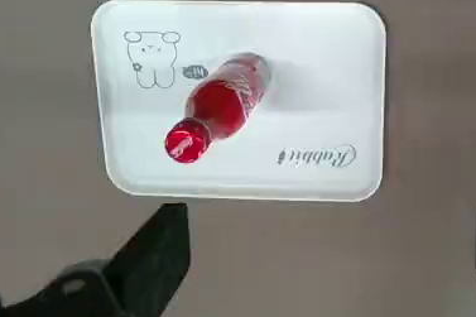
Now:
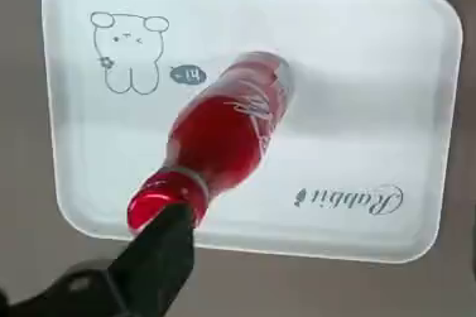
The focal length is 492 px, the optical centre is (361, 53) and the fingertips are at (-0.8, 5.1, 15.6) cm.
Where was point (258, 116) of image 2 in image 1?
[241, 91]
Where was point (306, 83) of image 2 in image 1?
[278, 73]
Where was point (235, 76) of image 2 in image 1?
[227, 69]
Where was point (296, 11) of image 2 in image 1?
[268, 23]
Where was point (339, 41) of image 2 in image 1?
[299, 41]
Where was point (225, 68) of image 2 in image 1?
[220, 65]
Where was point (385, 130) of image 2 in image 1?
[338, 104]
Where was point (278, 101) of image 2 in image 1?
[257, 83]
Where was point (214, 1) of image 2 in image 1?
[210, 19]
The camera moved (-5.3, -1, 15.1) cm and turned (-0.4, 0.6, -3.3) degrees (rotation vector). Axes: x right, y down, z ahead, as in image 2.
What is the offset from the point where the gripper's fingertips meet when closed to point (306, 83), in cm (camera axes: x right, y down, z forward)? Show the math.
In image 1: (278, 73)
Lens distortion: small
With the camera's turn undone = (278, 73) rotated by (0.4, -0.6, 3.3) degrees = (272, 65)
Disparity in x = 272 - 306 = -34 px
Pixels from centre = 272 - 361 = -89 px
Depth = (focal length * move right - pixels from centre * move ahead) / disparity = (492 * (-5.3) - (-89) * 15.1) / (-34) = (-2607.6 - (-1343.9)) / (-34) = -1263.7 / (-34) = 37.2 cm
Right of the camera = (x - centre x) * depth / focal length = (306 - 361) * 37.2 / 492 = -4.2 cm
Down from the camera = (y - centre y) * depth / focal length = (83 - 53) * 37.2 / 492 = 2.3 cm
From the fingertips = (right, down, depth) - fingertips = (-4.2, 2.3, 37.2) - (-0.8, 5.1, 15.6) = (-3.4, -2.8, 21.6) cm
Between the fingers? no
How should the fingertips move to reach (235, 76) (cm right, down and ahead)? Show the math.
In image 1: (227, 69)
Lens distortion: small
With the camera's turn undone = (227, 69) rotated by (0.4, -0.6, 3.3) degrees = (221, 58)
Disparity in y = 58 - 76 = -18 px
Pixels from centre = 58 - 53 = 5 px
Depth = (focal length * move down - pixels from centre * move ahead) / disparity = (492 * (-1) - 5 * 15.1) / (-18) = (-492 - 75.5) / (-18) = -567.5 / (-18) = 31.5 cm
Right of the camera = (x - centre x) * depth / focal length = (235 - 361) * 31.5 / 492 = -8.1 cm
Down from the camera = (y - centre y) * depth / focal length = (76 - 53) * 31.5 / 492 = 1.5 cm
From the fingertips = (right, down, depth) - fingertips = (-8.1, 1.5, 31.5) - (-0.8, 5.1, 15.6) = (-7.3, -3.6, 15.9) cm
Between the fingers? no
